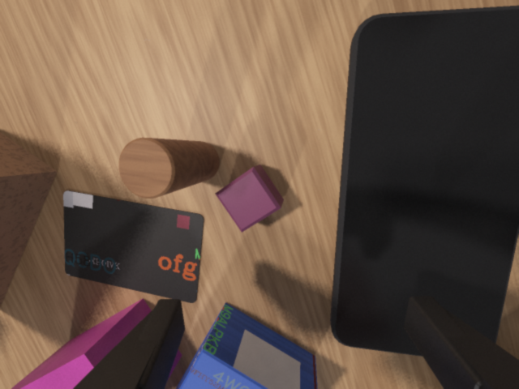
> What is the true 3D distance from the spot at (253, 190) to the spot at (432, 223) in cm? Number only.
8.0
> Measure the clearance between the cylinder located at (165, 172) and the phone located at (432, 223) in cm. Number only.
6.0
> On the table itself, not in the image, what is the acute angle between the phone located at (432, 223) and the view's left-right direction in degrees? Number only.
89
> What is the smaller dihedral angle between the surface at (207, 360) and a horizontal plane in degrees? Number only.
1
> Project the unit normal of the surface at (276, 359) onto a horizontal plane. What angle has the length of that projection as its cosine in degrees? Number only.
0
